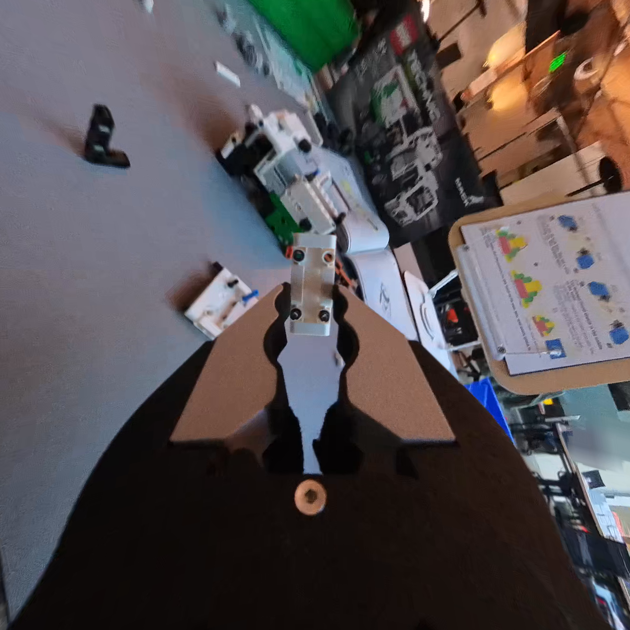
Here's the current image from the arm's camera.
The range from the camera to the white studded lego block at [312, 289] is 14.7 centimeters.
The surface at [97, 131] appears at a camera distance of 15.1 centimeters.
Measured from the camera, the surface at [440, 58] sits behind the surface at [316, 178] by 385.1 centimeters.
